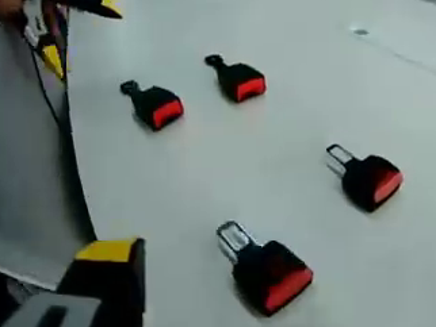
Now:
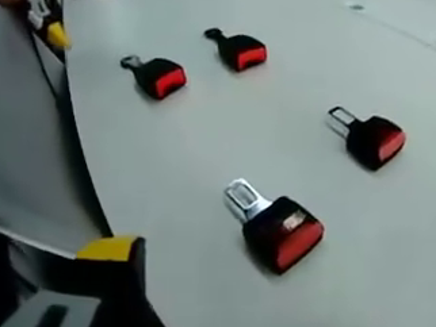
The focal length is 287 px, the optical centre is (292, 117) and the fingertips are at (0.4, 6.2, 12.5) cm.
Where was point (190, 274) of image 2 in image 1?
[182, 311]
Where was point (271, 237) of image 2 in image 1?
[260, 281]
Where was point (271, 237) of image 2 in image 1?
[260, 280]
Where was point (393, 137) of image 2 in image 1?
[390, 178]
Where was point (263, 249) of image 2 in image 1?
[252, 291]
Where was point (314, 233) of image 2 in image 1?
[304, 278]
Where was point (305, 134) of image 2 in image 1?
[301, 173]
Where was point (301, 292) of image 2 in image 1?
out of view
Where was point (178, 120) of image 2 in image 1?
[174, 154]
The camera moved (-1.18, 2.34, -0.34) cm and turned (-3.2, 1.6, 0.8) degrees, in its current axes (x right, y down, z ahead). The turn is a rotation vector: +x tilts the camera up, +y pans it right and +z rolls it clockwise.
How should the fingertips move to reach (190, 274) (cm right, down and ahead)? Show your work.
In image 1: (182, 311)
Lens distortion: too large to triangulate
Depth ≈ 18.7 cm
Right of the camera ≈ -7.9 cm
Down from the camera ≈ 12.2 cm
From the fingertips = (right, down, depth) - fingertips = (-7.9, 12.2, 18.7) - (0.4, 6.2, 12.5) = (-8.3, 6.0, 6.2) cm
Between the fingers? no
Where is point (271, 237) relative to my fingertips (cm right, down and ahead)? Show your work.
In image 1: (260, 281)
Lens distortion: too large to triangulate
Depth ≈ 19.4 cm
Right of the camera ≈ -1.5 cm
Down from the camera ≈ 8.7 cm
From the fingertips = (right, down, depth) - fingertips = (-1.5, 8.7, 19.4) - (0.4, 6.2, 12.5) = (-1.9, 2.5, 6.9) cm
Between the fingers? no
